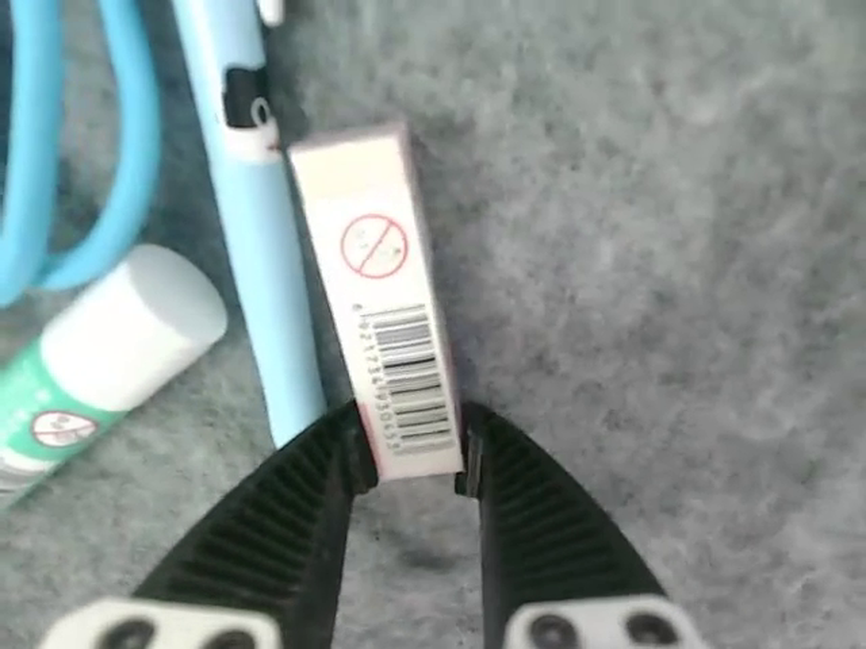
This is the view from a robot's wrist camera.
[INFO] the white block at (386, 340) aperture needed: 1.7 centimetres.
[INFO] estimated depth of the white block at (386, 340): 9.9 centimetres.
